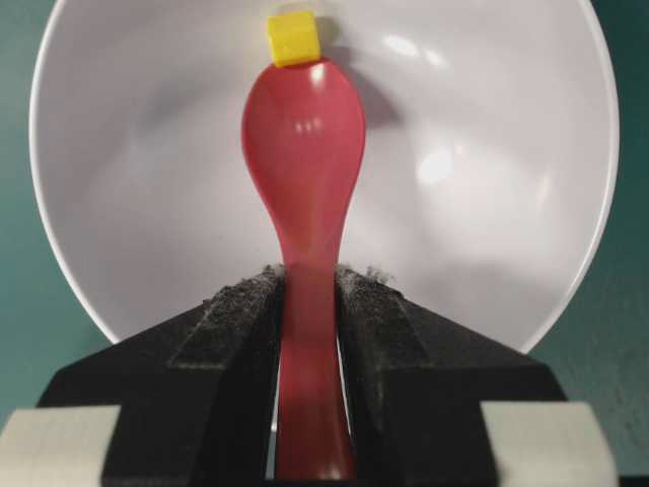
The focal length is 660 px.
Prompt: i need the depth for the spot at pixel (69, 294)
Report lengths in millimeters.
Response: Approximately 252 millimeters.

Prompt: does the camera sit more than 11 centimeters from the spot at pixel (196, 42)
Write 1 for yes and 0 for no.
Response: 1

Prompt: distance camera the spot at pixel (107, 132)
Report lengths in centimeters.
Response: Approximately 19 centimeters.

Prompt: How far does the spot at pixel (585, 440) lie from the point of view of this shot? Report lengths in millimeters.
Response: Approximately 73 millimeters.

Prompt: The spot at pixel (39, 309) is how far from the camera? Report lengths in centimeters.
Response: Approximately 25 centimeters.

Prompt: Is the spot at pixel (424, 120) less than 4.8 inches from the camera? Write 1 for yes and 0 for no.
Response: 0

